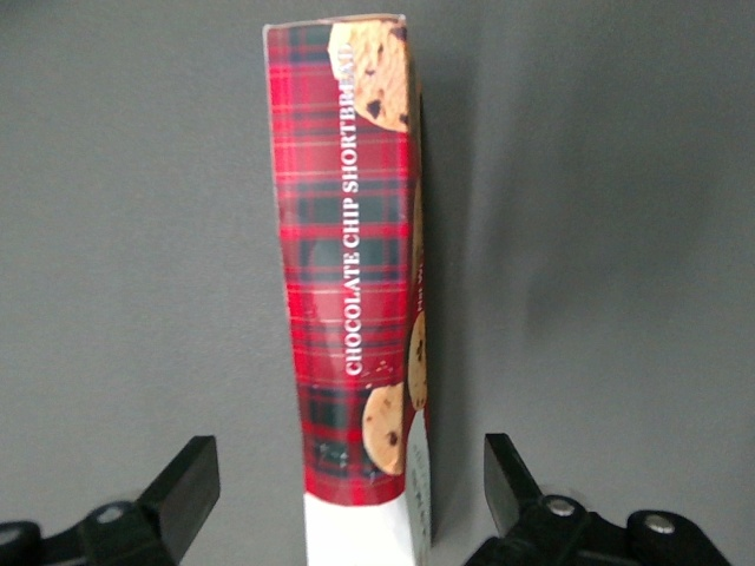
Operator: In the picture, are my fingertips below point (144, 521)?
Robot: No.
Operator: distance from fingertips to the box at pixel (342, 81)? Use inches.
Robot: The box at pixel (342, 81) sits 4.6 inches from the gripper's fingertips.
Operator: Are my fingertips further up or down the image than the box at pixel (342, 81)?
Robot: In the image, the fingertips appear further down.
